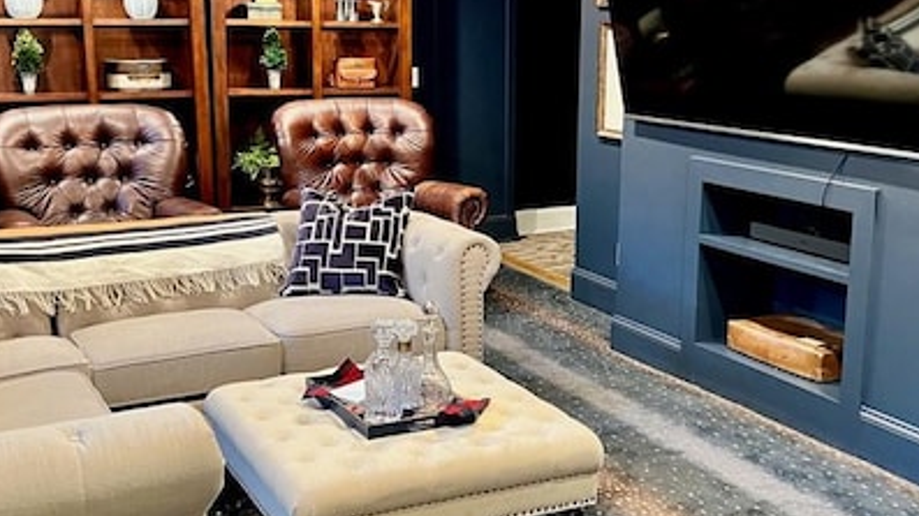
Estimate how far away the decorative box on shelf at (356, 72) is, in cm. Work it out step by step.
Opposite edges: (333, 73), (378, 73)
Physical span ≈ 26.2 cm
Span in the image = 378 - 333 = 45 px
Focal length ≈ 1030 px
Distance from the camera = focal length * physical span / span in the image = 1030 * 26.2 / 45 = 599.7 cm
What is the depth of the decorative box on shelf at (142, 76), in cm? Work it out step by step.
Opposite edges: (104, 75), (172, 74)
Physical span ≈ 35.9 cm
Span in the image = sqrt((172 - 104)^2 + (75 - 74)^2) = 68 px
Distance from the camera = focal length * physical span / span in the image = 1030 * 35.9 / 68 = 543.8 cm
